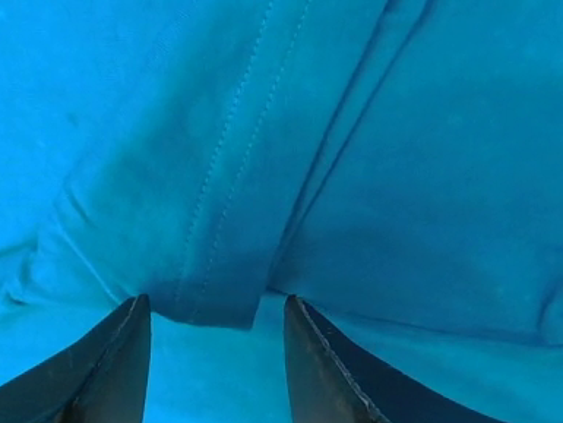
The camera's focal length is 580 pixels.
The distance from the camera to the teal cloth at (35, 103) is 17 centimeters.
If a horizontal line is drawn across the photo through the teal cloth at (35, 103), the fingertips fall below it.
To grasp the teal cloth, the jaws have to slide left.
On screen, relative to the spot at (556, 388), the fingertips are higher.
